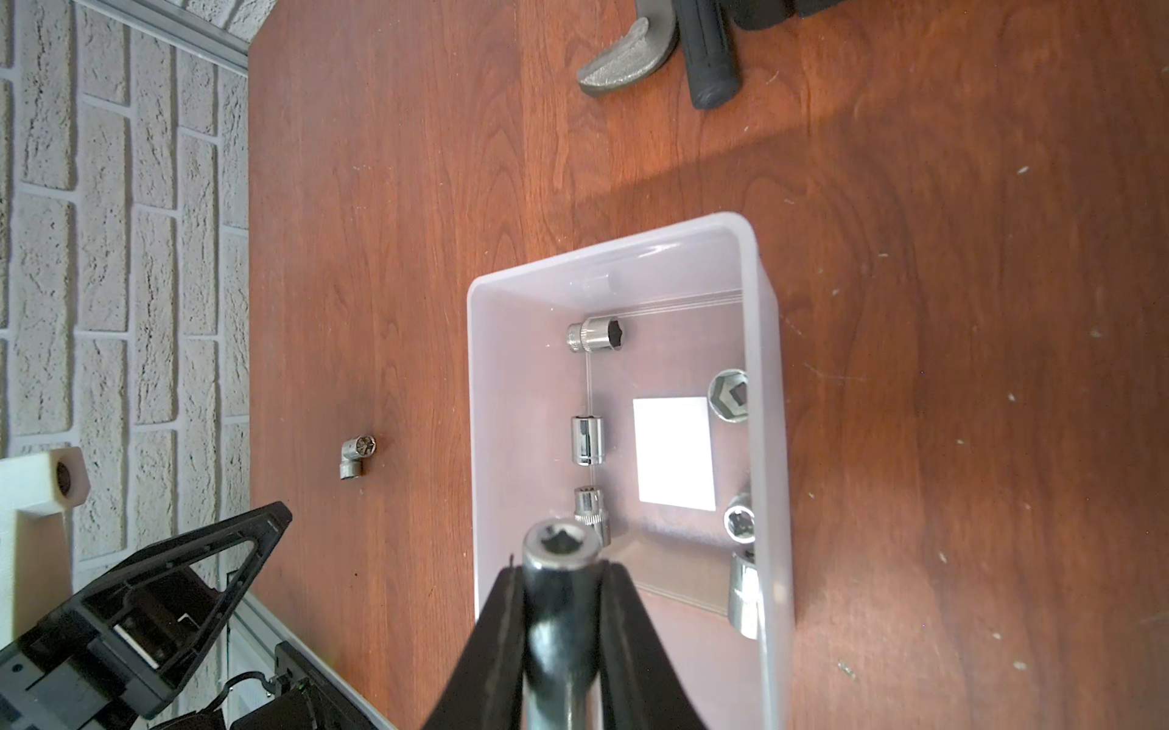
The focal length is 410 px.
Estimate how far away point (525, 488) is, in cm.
18.1
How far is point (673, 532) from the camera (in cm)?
18.5
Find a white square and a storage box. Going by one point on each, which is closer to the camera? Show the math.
White square: at (671, 421), depth: about 18.5 cm
Storage box: at (684, 285), depth: about 15.9 cm
Comparison: 15.9 < 18.5
Closer: storage box
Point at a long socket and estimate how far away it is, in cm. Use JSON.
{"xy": [562, 545], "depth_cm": 7.8}
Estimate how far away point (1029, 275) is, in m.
0.122
